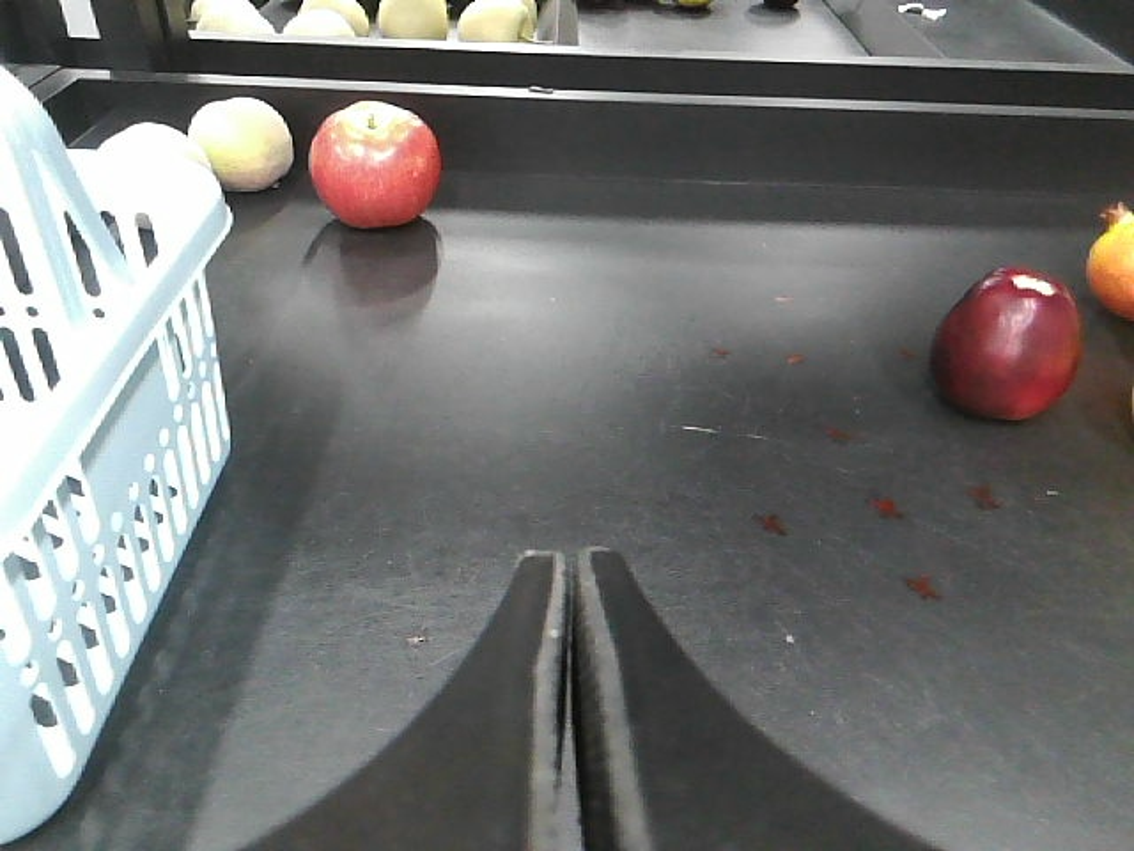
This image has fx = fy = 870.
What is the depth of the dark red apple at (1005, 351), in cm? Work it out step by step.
True size ≈ 8.7 cm
Opposite edges: (1005, 268), (1005, 419)
Apparent size = 419 - 268 = 151 px
Distance = focal length · true size / apparent size = 870 · 8.7 / 151 = 50.1 cm
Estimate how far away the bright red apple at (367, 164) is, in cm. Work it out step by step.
True size ≈ 9.9 cm
Opposite edges: (309, 164), (440, 164)
Apparent size = 440 - 309 = 131 px
Distance = focal length · true size / apparent size = 870 · 9.9 / 131 = 65.7 cm
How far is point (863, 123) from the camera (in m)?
0.77
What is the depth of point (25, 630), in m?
0.27
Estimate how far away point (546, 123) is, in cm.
77.8
